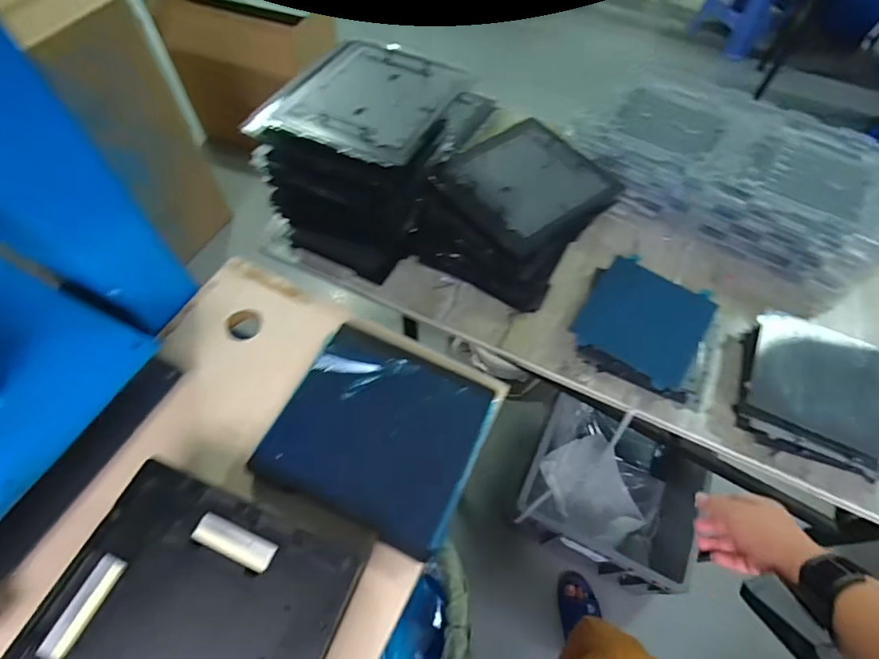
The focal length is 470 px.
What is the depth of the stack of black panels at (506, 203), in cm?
83.4
